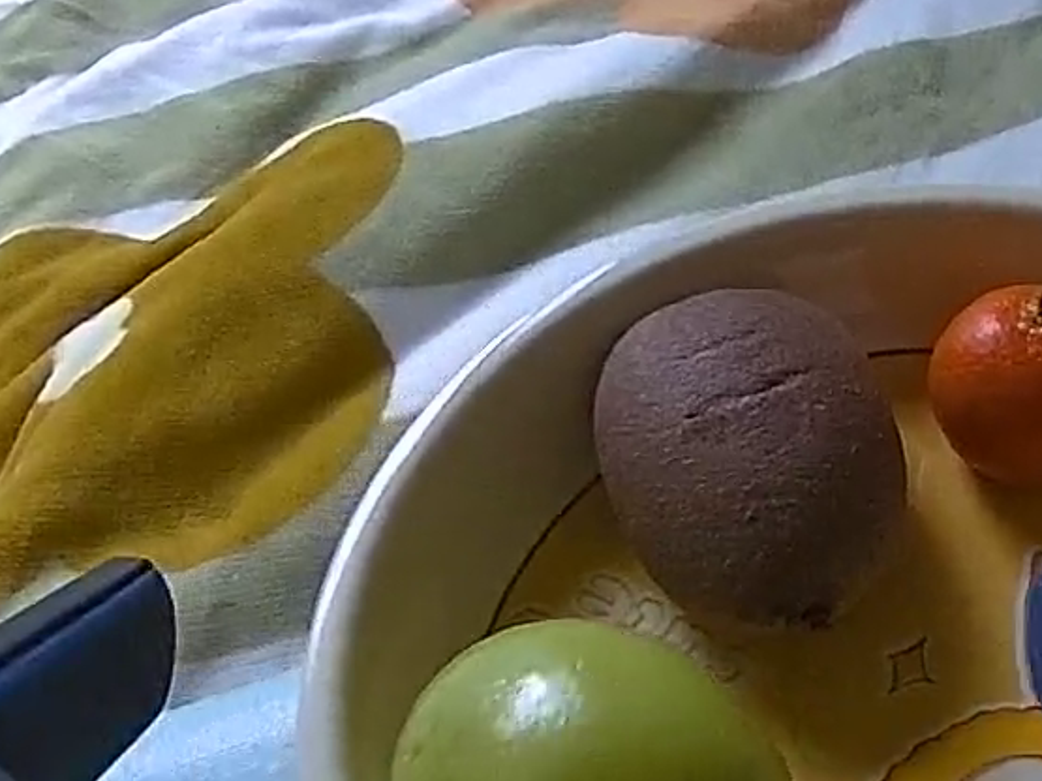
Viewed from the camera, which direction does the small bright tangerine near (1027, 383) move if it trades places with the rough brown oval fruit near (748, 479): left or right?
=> Left.
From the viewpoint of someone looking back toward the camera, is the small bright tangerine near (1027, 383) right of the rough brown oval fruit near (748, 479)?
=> No.
